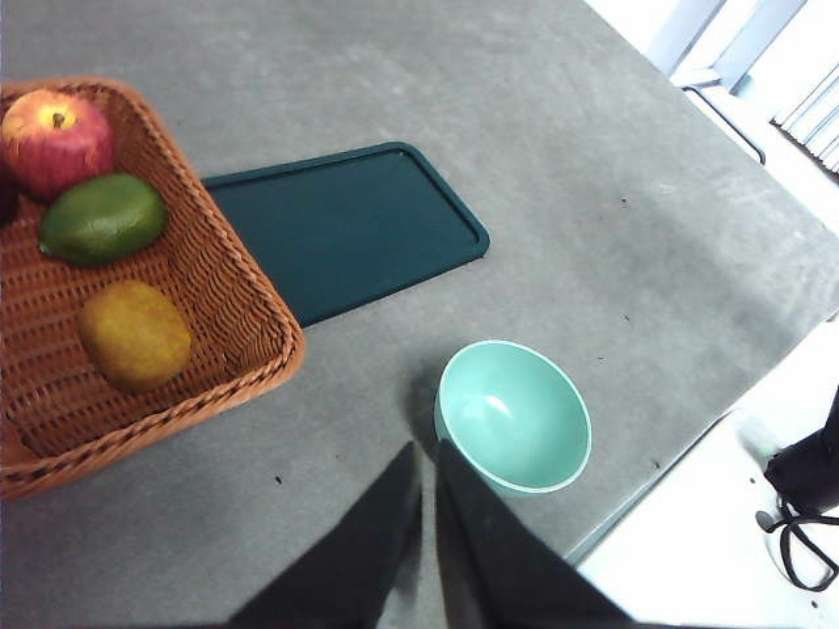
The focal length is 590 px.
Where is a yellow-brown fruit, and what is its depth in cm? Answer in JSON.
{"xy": [135, 336], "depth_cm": 35.7}
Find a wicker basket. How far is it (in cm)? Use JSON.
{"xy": [251, 308], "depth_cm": 40.2}
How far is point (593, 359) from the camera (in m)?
0.566
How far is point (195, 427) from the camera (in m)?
0.394
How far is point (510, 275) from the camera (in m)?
0.592
